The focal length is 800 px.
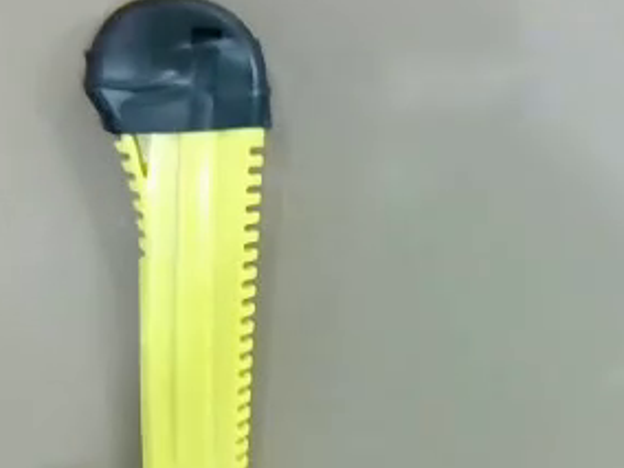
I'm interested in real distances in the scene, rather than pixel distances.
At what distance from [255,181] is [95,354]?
0.054m

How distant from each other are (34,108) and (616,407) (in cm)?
16.2

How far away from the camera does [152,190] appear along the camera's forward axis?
161mm

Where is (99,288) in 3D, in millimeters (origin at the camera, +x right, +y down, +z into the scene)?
(-47, 11, 173)

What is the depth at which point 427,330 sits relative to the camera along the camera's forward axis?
0.186 metres

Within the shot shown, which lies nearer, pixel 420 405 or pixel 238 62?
pixel 238 62

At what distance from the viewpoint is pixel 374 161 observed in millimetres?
180

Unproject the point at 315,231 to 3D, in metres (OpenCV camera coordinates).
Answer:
(0.001, -0.001, 0.180)

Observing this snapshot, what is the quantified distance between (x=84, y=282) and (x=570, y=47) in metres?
0.127

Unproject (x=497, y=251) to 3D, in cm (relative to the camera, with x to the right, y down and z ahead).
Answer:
(4.4, 0.4, 18.7)

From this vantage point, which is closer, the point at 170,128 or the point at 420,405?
the point at 170,128

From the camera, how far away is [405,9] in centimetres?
17.8

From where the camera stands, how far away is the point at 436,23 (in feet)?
0.590

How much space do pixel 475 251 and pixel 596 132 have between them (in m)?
0.044

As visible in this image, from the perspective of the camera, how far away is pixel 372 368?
0.185 meters

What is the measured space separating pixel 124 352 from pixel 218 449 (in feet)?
0.100

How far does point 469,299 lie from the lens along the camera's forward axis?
18.7 centimetres

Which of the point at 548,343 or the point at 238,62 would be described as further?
the point at 548,343

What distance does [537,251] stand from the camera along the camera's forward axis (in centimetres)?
18.9

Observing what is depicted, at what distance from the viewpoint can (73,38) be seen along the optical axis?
168 mm

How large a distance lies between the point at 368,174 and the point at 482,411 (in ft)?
0.214
